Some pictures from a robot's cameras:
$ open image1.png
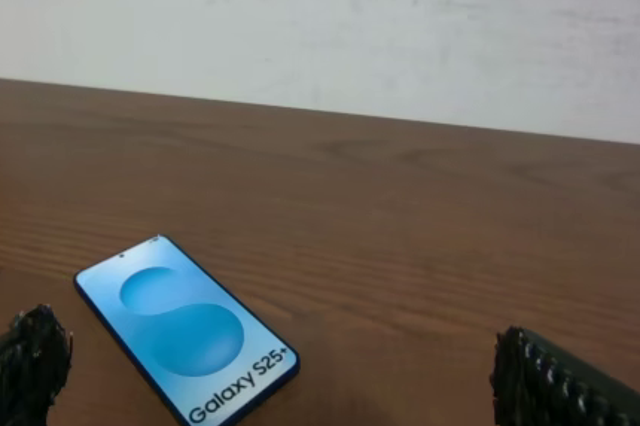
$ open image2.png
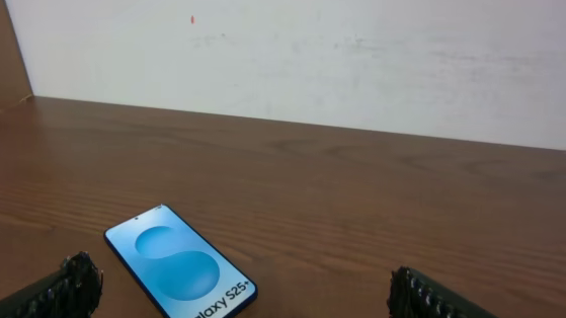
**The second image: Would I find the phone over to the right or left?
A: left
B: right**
A

